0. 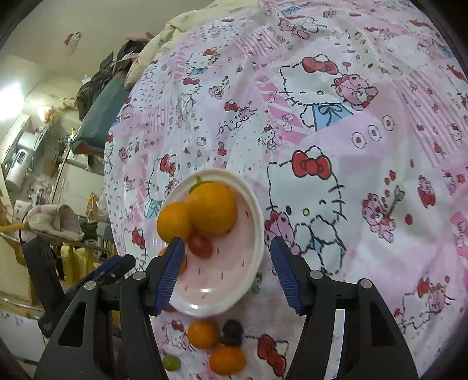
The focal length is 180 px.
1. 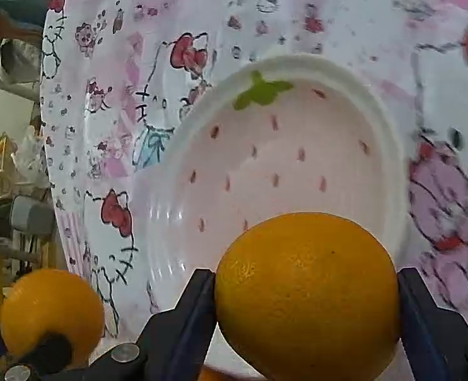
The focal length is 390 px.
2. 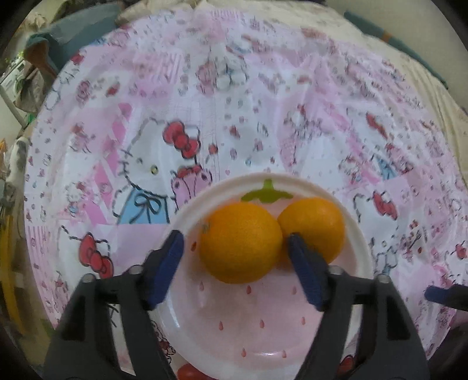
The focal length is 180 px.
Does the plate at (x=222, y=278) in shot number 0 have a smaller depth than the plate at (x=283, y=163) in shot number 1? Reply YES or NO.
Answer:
YES
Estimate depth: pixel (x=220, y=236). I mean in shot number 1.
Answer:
0.278 m
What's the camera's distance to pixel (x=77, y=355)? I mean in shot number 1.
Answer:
0.185 m
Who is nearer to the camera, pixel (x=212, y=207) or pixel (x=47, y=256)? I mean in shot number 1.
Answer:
pixel (x=212, y=207)
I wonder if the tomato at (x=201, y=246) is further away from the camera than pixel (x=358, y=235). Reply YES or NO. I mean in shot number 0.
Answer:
YES
